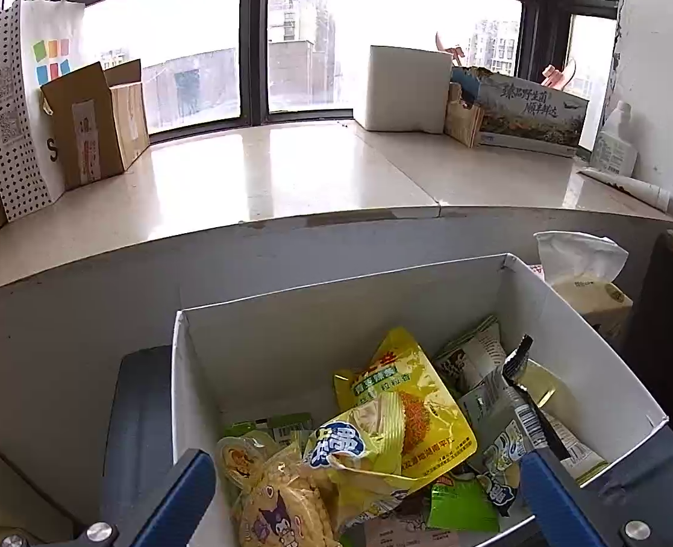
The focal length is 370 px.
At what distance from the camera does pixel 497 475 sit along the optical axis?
0.677 ft

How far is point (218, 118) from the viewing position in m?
0.797

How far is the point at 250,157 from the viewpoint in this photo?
0.549 meters

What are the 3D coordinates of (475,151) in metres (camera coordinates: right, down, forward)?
(0.244, -0.232, 0.621)

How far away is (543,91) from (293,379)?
730 mm

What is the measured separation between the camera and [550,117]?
2.139 feet

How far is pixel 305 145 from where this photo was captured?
1.966 feet

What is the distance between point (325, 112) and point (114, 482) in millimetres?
829

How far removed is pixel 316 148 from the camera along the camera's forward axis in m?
0.581

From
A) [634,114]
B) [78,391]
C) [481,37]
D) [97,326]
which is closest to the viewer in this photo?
[97,326]

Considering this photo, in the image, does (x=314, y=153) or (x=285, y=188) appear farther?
(x=314, y=153)

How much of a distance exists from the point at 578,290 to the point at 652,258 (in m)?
0.370

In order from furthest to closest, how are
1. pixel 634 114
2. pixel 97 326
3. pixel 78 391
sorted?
pixel 634 114 > pixel 78 391 > pixel 97 326

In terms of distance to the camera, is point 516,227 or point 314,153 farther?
point 314,153

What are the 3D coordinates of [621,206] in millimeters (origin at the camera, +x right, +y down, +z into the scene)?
(460, -138, 475)

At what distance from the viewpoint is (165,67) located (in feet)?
2.289

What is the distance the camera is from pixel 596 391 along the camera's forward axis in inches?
8.72

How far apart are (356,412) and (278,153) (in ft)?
1.475

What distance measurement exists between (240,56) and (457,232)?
2.133 ft

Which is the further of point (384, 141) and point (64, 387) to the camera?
point (384, 141)

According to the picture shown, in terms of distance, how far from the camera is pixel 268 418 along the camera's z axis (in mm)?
302

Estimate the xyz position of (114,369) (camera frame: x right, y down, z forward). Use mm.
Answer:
(-276, 103, 385)

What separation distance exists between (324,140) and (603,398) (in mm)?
576
